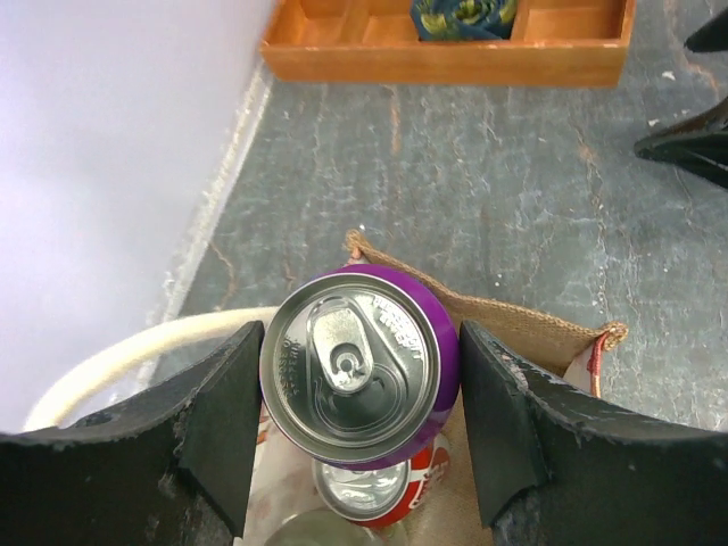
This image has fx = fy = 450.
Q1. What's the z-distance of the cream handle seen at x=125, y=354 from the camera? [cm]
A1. The cream handle seen at x=125, y=354 sits about 14.2 cm away.

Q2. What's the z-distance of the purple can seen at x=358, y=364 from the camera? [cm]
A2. The purple can seen at x=358, y=364 sits about 12.9 cm away.

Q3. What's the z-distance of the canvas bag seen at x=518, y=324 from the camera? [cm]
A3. The canvas bag seen at x=518, y=324 sits about 20.7 cm away.

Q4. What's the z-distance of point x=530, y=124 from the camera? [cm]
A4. Point x=530, y=124 sits about 39.3 cm away.

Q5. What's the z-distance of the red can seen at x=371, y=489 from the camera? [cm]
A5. The red can seen at x=371, y=489 sits about 22.7 cm away.

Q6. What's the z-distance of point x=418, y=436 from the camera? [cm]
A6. Point x=418, y=436 sits about 12.6 cm away.

